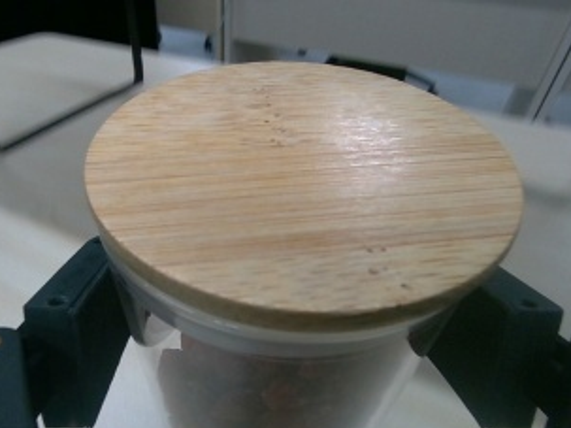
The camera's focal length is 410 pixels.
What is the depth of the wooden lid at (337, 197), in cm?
6.5
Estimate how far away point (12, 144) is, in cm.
42.7
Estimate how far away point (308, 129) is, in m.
0.079
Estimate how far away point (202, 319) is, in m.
0.055
